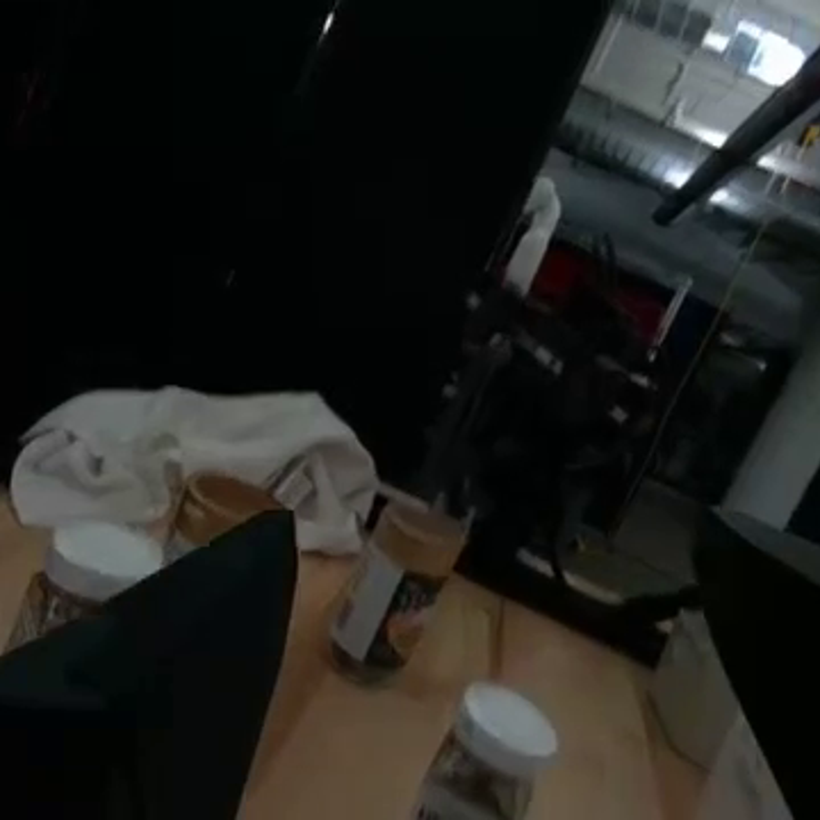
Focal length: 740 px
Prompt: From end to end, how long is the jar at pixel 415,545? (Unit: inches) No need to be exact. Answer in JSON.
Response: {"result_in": 5}

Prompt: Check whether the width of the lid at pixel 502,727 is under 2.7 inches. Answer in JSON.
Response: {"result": true}

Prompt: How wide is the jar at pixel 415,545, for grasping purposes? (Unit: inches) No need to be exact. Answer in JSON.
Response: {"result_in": 2}

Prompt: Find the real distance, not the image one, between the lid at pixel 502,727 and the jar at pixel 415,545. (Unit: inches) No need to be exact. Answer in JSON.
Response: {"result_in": 7}

